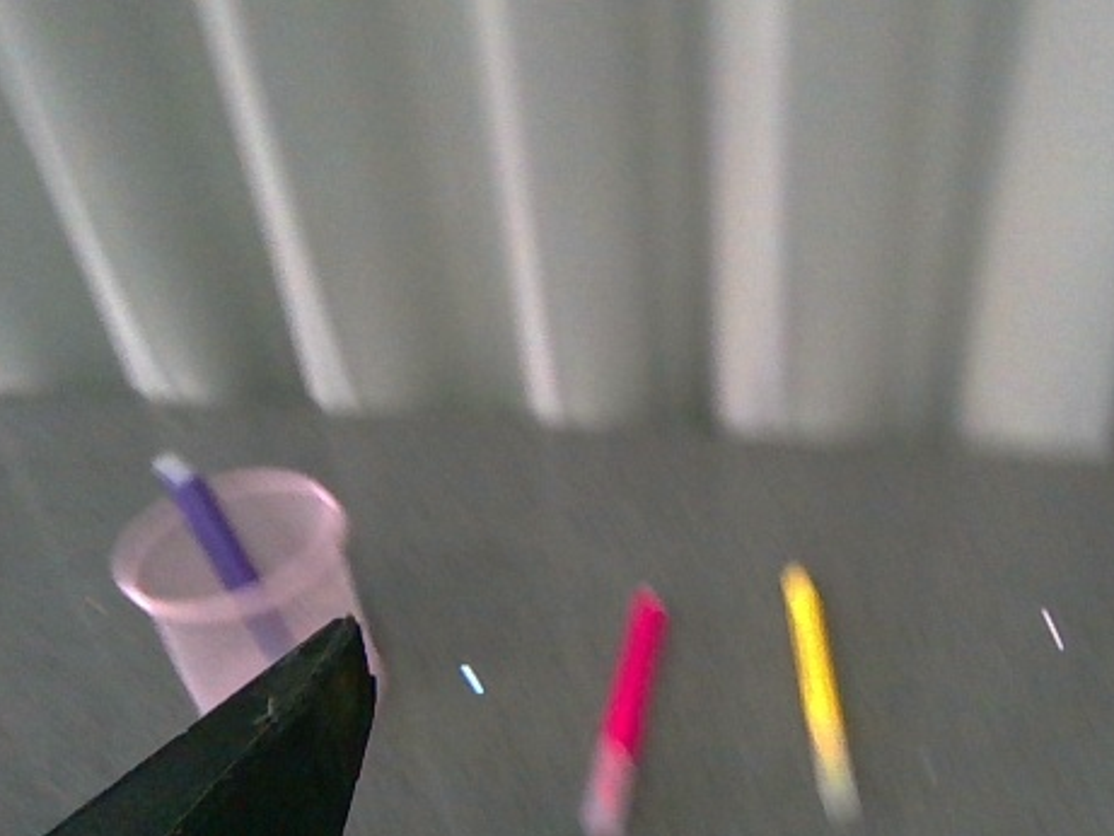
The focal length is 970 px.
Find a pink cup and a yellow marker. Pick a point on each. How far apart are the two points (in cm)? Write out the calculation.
Pink cup: at (288, 520), depth ≈ 43.5 cm
Yellow marker: at (808, 629), depth ≈ 47.4 cm
Offset across the image ≈ 24.7 cm
Depth offset = 47.4 − 43.5 = 3.9 cm
Total distance = √(offset across the image² + depth offset²) = √(24.7² + 3.9²) = 25.0 cm
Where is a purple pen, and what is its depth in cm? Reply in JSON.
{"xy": [184, 484], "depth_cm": 40.1}
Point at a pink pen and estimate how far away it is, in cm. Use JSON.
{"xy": [605, 810], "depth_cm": 40.1}
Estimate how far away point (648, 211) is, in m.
0.60
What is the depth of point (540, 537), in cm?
56.3
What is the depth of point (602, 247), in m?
0.60
